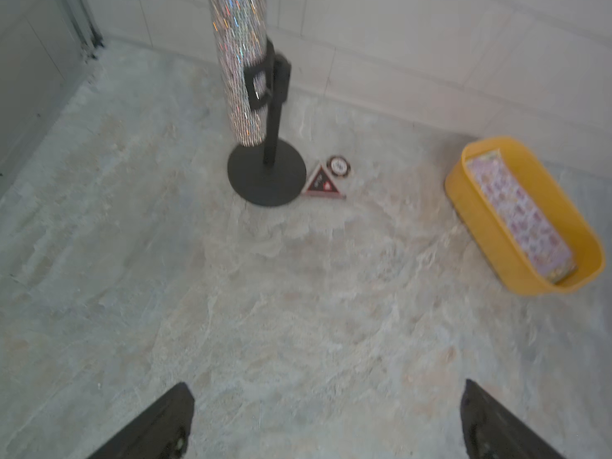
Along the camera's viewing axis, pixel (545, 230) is 452 mm out.
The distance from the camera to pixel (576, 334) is 379 mm.
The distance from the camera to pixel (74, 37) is 434 mm.
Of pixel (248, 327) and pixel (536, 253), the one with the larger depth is pixel (536, 253).
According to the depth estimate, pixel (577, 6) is 362 mm from the camera.
